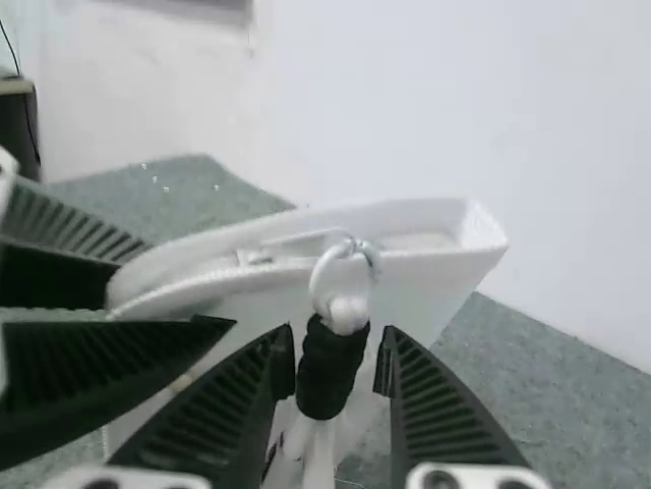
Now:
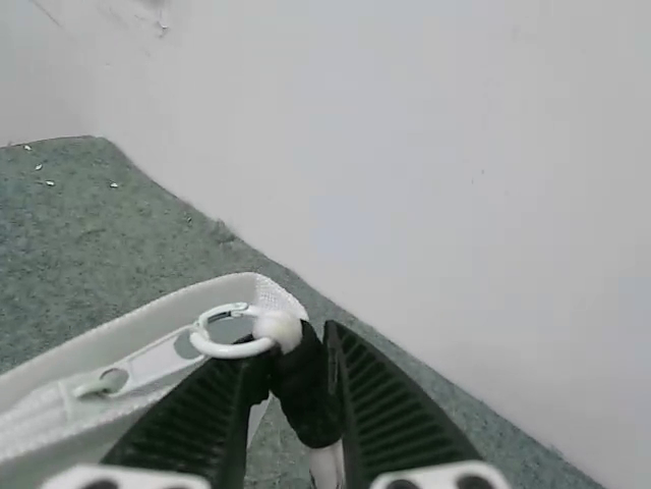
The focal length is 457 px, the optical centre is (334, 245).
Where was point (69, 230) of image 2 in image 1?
[187, 221]
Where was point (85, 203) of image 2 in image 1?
[196, 201]
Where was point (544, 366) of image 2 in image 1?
out of view
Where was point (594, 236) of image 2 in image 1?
out of view
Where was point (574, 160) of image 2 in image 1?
out of view
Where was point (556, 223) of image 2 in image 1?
out of view
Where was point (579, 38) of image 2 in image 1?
out of view
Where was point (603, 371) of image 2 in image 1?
out of view
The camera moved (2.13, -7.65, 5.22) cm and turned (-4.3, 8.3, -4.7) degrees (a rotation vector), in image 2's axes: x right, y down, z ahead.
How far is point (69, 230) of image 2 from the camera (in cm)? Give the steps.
In image 1: (187, 221)
Lens distortion: small
Without the rotation = (187, 221) rotated by (4.3, -8.3, 4.7) degrees = (112, 168)
Shift in y = 168 - 230 = -62 px
Pixels from centre = 168 - 245 = -77 px
Depth = (focal length · move down - pixels from centre · move ahead) / shift = (457 · (-7.65) - (-77) · 5.22) / (-62) = (-3496.05 - (-401.94)) / (-62) = -3094.11 / (-62) = 49.9 cm
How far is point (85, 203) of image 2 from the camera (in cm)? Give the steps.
In image 1: (196, 201)
Lens distortion: small
Without the rotation = (196, 201) rotated by (4.3, -8.3, 4.7) degrees = (124, 148)
Shift in y = 148 - 203 = -55 px
Pixels from centre = 148 - 245 = -97 px
Depth = (focal length · move down - pixels from centre · move ahead) / shift = (457 · (-7.65) - (-97) · 5.22) / (-55) = (-3496.05 - (-506.34)) / (-55) = -2989.71 / (-55) = 54.4 cm
